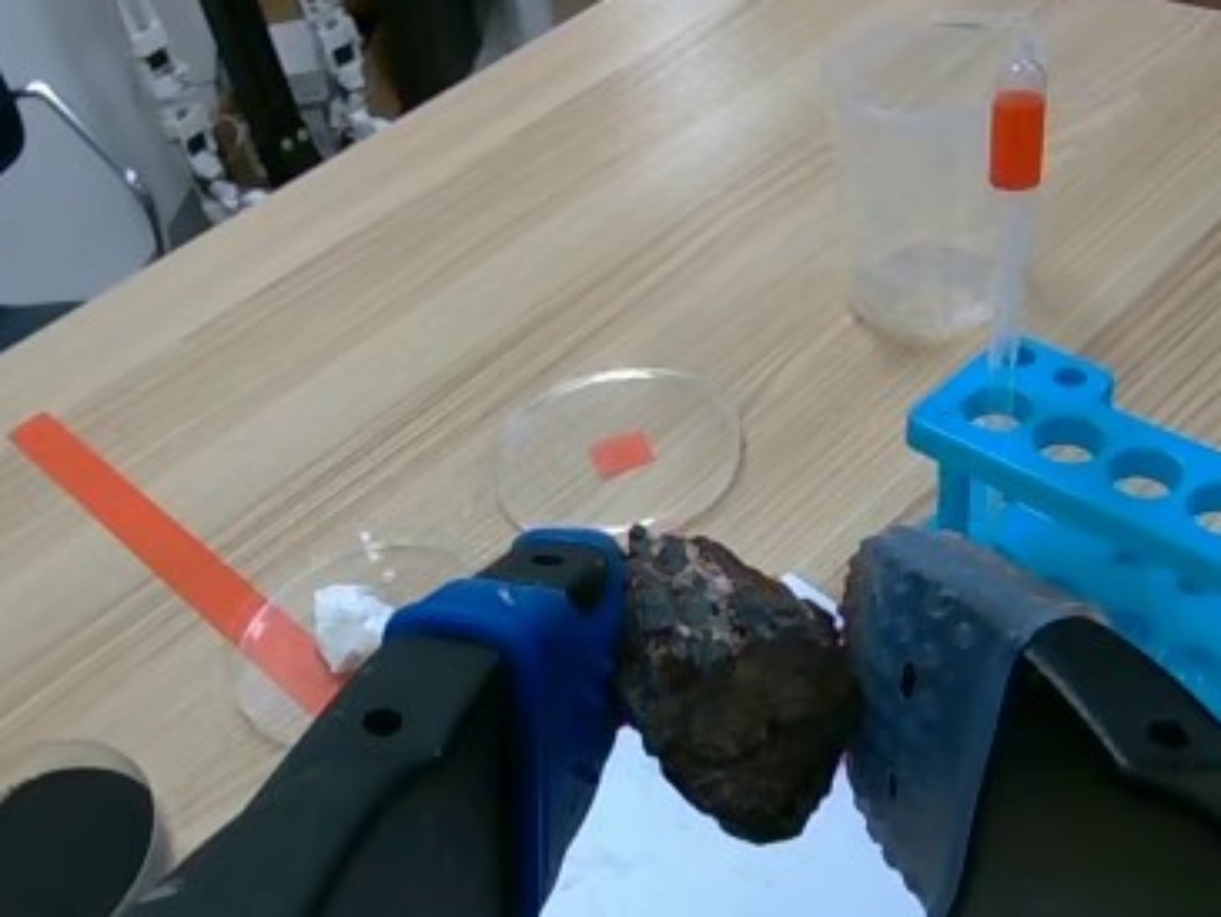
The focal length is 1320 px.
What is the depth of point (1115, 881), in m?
0.098
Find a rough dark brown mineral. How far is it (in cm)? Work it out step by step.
Pixel: (734, 677)
Edge pixels: (623, 625), (839, 760)
Apparent size = √((839 - 623)² + (760 - 625)²) = 255 px
Actual size ≈ 2.6 cm
Distance from the camera = focal length × actual size / apparent size = 1320 × 2.6 / 255 = 13.5 cm
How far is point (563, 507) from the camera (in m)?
0.472
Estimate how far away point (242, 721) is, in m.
0.428
